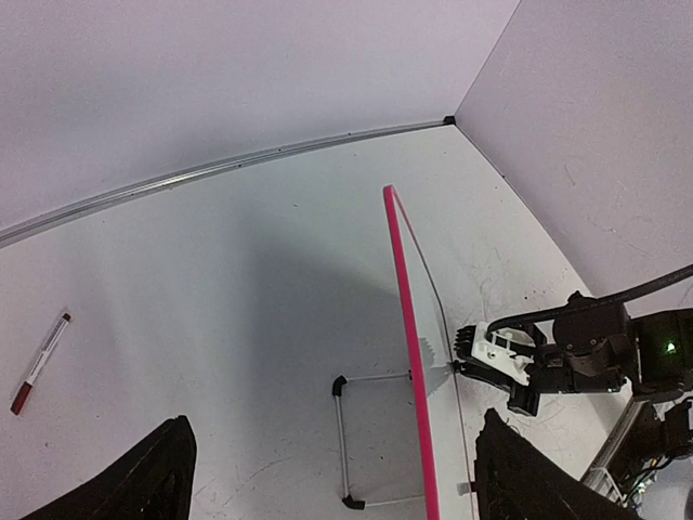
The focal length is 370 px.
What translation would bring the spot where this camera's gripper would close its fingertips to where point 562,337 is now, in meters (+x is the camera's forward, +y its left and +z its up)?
(0.183, -0.197, -0.022)

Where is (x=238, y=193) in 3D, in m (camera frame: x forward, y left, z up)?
(0.536, 0.148, 0.090)

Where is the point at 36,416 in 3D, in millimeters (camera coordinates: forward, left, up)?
(296, 346, -187)

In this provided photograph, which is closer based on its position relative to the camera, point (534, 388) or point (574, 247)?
point (534, 388)

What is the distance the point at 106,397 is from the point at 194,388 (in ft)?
0.348

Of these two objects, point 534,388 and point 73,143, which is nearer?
point 534,388

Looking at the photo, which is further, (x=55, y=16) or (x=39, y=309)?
(x=39, y=309)

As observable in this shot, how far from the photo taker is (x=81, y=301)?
0.384 m

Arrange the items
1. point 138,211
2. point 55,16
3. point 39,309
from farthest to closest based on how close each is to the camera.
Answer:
point 138,211 → point 39,309 → point 55,16

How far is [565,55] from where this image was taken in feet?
1.790

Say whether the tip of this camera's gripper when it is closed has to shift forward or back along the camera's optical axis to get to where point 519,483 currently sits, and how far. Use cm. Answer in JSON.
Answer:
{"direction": "back", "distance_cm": 2.5}

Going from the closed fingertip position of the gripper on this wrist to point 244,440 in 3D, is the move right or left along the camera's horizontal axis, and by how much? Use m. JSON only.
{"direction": "left", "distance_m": 0.102}

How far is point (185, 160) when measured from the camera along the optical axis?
542 mm

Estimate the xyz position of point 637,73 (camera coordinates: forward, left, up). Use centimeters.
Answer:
(44.1, -52.4, 31.5)

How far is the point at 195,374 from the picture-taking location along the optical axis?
0.384 metres

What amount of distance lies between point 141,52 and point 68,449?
18.26 inches

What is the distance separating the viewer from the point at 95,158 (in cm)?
43.5

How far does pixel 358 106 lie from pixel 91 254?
1.689 ft

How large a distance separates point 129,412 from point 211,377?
10.6 centimetres

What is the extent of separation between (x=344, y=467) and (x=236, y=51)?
53.0 cm

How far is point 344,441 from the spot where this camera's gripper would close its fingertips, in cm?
33.4

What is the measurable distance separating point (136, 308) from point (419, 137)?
0.616m

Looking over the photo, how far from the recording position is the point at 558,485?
0.057 metres

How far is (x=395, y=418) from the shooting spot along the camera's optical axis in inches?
16.30

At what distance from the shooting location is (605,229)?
597 mm

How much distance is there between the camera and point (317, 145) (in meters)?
0.649

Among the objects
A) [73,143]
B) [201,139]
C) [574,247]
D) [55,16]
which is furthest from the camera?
[574,247]
